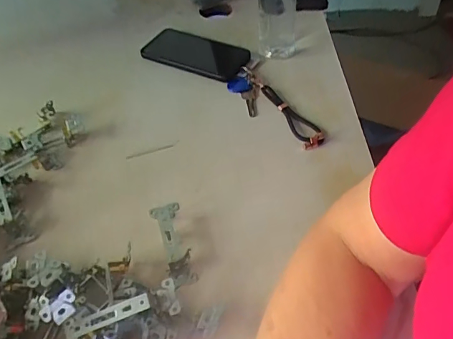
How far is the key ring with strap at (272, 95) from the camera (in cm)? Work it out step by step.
Endpoints: (242, 66), (308, 149)
Physical size ≈ 15.0 cm
Size in the image = √((308 − 242)² + (149 − 66)²) = 106 px
Focal length ≈ 430 px
Distance from the camera = focal length × physical size ÷ size in the image = 430 × 15.0 ÷ 106 = 60.8 cm
